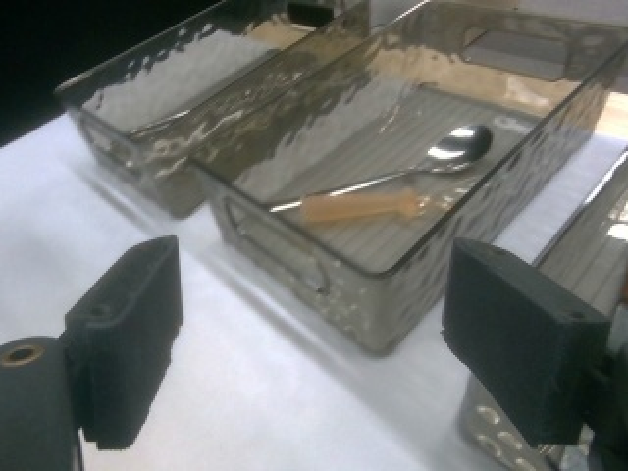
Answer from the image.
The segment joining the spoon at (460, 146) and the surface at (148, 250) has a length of 0.275 m.
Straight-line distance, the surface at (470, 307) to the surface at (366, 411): 0.150 m.
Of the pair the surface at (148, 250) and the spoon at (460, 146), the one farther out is the spoon at (460, 146).
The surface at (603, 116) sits 0.356 m from the camera.
